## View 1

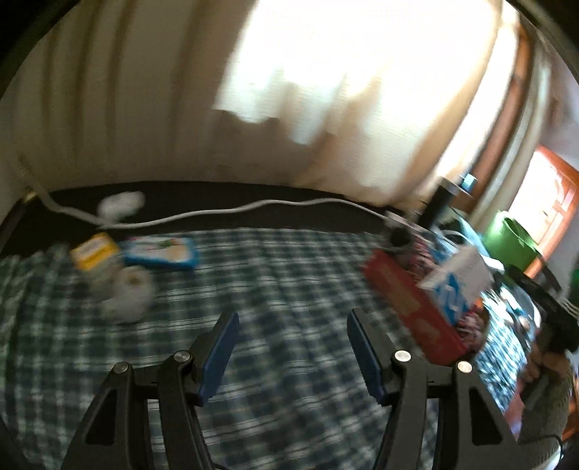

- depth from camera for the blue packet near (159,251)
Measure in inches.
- About 9.4 inches.
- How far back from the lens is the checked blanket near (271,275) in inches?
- About 11.7 inches.
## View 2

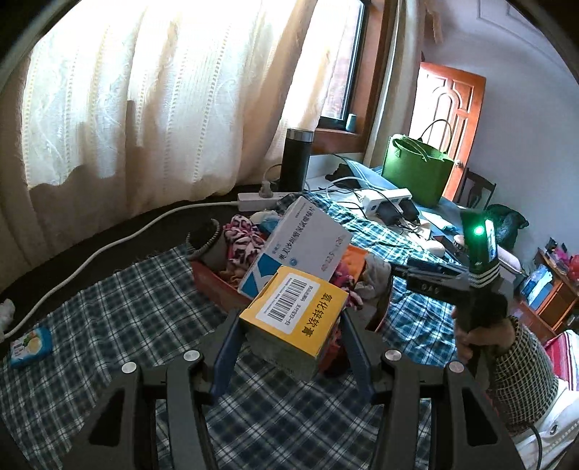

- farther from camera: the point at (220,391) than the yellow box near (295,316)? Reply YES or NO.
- NO.
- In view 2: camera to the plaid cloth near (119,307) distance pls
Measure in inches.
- About 9.3 inches.
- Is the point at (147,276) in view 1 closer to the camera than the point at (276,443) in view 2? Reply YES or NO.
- NO.
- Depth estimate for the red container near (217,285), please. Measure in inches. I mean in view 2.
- About 9.9 inches.
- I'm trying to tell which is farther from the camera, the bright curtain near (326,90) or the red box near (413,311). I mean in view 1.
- The bright curtain.
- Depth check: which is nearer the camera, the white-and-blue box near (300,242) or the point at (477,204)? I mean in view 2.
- The white-and-blue box near (300,242).
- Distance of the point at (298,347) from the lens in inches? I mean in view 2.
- About 3.6 inches.
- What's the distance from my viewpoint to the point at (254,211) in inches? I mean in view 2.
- About 20.0 inches.
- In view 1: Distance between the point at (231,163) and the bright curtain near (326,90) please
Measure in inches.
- About 9.6 inches.
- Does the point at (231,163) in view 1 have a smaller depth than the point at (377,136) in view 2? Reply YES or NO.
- YES.
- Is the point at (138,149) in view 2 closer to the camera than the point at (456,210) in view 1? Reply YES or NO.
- YES.
